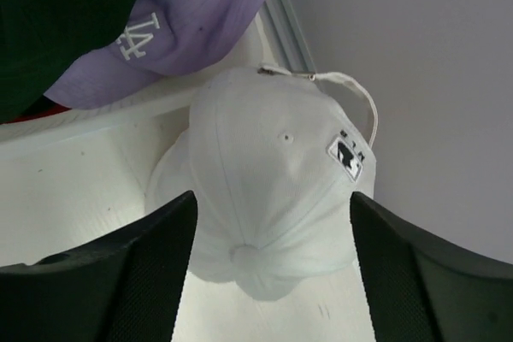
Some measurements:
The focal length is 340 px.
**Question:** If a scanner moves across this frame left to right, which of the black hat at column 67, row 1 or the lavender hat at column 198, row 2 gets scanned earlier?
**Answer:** the black hat

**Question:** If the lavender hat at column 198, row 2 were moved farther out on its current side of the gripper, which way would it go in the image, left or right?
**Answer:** left

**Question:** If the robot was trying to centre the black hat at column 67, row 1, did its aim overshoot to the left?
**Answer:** no

